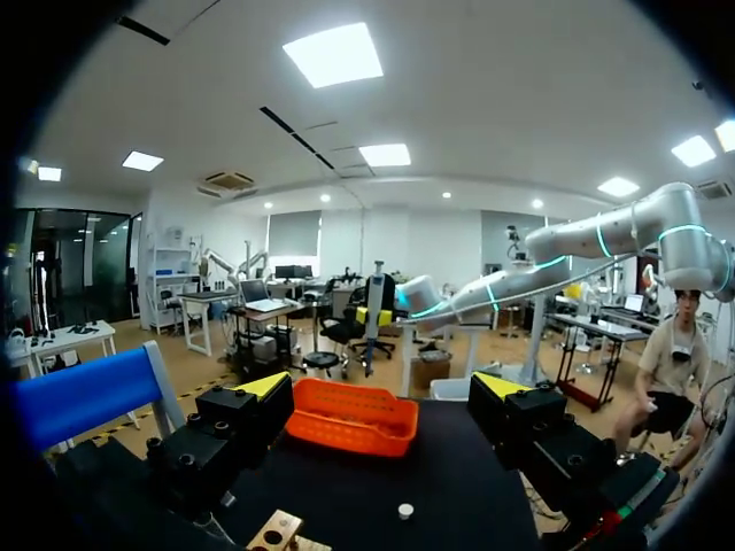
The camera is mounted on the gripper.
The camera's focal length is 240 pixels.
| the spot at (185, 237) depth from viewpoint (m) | 3.64 |
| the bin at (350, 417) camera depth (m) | 0.55 |
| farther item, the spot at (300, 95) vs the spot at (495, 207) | spot at (495, 207) |
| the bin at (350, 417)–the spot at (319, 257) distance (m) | 5.33 |
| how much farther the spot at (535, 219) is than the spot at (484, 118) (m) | 2.91 |
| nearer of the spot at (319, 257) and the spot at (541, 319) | spot at (541, 319) |
